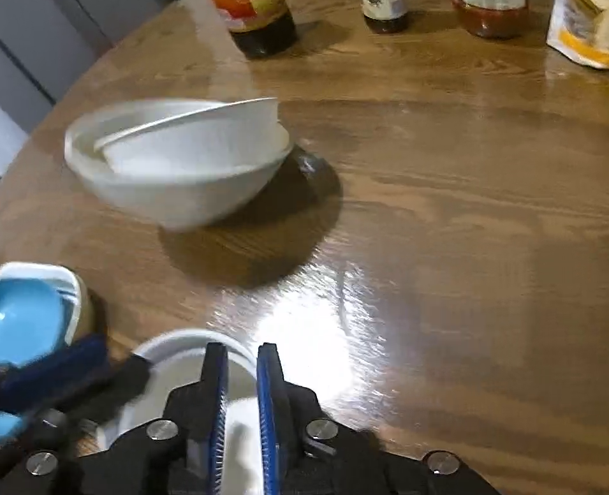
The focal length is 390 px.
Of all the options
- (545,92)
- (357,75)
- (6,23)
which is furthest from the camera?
(6,23)

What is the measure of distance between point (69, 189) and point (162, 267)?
178 mm

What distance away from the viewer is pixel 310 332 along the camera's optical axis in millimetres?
208

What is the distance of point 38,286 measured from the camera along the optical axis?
0.793 ft

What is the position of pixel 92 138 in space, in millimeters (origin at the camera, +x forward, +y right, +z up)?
(202, -124, 66)

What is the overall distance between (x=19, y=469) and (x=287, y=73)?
0.34 metres

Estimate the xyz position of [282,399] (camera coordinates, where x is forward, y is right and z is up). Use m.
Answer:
(0.093, -0.005, -0.038)

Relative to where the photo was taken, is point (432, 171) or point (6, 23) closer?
point (432, 171)

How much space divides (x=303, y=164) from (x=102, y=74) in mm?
391

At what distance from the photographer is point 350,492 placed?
64 millimetres

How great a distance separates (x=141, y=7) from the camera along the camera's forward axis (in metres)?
1.11

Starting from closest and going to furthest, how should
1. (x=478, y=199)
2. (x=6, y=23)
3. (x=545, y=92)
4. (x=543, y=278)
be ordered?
1. (x=543, y=278)
2. (x=478, y=199)
3. (x=545, y=92)
4. (x=6, y=23)

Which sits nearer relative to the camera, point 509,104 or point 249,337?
point 249,337

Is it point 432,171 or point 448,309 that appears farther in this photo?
point 432,171

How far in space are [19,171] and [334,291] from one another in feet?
1.46

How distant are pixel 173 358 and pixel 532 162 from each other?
238mm

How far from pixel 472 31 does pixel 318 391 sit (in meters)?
0.32

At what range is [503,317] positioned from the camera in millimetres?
183

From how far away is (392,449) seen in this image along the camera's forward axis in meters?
0.17

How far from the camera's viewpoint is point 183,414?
8.2 centimetres

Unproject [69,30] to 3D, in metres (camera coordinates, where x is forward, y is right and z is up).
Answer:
(0.905, -0.686, 0.676)

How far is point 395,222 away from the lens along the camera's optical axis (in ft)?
0.75

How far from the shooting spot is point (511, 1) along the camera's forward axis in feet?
0.79
